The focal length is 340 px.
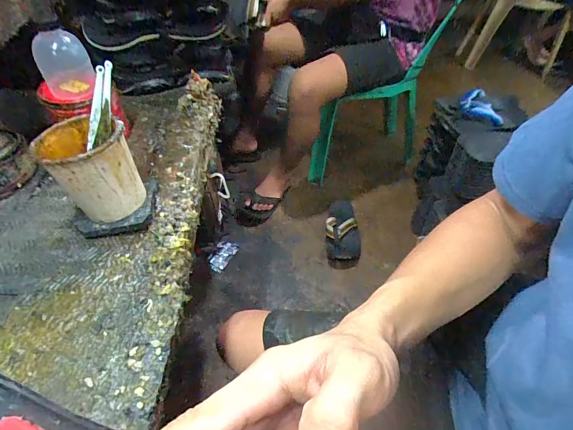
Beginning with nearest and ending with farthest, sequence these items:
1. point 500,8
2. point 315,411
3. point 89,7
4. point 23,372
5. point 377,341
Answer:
1. point 315,411
2. point 377,341
3. point 23,372
4. point 89,7
5. point 500,8

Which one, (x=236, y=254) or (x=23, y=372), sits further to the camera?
(x=236, y=254)

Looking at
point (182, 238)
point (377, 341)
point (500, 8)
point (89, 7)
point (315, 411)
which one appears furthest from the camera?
point (500, 8)

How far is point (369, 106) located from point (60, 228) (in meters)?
1.108

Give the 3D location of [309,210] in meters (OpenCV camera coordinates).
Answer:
(0.086, -0.018, 1.305)

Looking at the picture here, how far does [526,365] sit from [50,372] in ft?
1.354

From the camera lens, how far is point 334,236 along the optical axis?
1.185 m

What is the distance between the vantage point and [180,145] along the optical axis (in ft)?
1.764

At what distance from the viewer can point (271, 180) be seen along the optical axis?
1354 millimetres

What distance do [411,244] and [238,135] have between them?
32.92 inches

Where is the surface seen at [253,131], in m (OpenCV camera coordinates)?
(-0.149, -0.379, 1.561)

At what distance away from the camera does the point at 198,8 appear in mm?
618

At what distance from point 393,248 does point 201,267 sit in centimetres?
65.9

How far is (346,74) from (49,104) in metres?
0.857

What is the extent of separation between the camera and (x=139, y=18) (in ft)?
2.012

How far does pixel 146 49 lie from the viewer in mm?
656

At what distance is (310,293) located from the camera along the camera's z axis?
1.067 meters

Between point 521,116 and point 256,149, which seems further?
point 256,149

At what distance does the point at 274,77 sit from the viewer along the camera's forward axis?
1.463 metres

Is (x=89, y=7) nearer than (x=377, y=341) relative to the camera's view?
No

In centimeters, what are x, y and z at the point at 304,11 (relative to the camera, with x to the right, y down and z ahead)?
(6.3, -70.9, 119.0)

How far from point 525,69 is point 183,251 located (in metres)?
2.628

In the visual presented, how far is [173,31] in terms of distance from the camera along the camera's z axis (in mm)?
648
